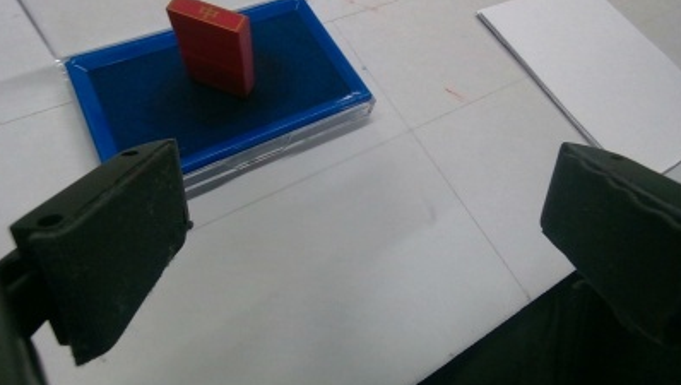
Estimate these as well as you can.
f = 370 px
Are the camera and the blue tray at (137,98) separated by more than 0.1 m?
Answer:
Yes.
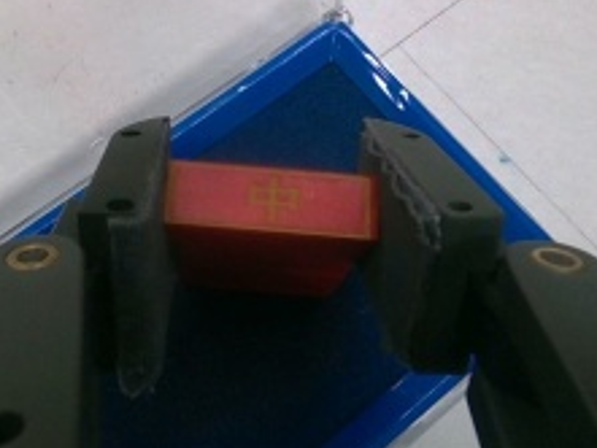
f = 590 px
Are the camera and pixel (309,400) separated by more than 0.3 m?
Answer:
No.
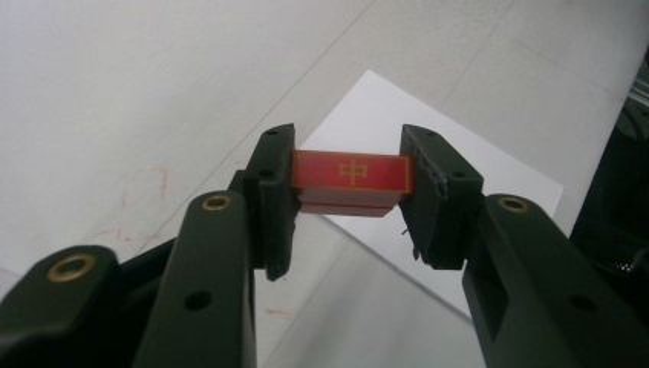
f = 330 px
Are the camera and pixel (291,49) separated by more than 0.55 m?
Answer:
No.
